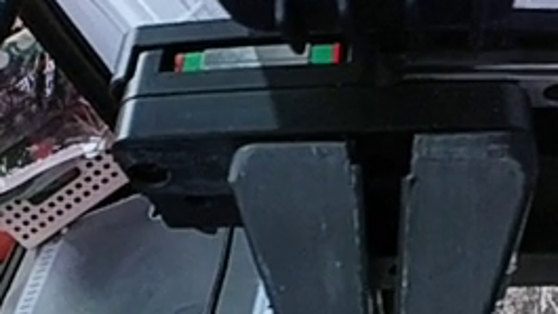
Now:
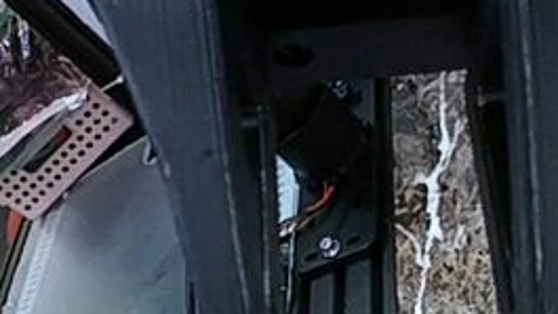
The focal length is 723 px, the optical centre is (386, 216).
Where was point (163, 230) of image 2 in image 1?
[163, 292]
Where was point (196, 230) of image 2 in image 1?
moved
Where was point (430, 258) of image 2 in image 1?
out of view
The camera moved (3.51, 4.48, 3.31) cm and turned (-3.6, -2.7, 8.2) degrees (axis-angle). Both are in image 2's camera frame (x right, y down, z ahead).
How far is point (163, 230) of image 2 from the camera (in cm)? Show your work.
Same point in image 1: (163, 292)
Lens distortion: too large to triangulate
Depth by eye ≈ 64.6 cm
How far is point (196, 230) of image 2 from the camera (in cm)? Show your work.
Same point in image 1: it moved, so can't triangulate
Depth by eye ≈ 8.3 cm
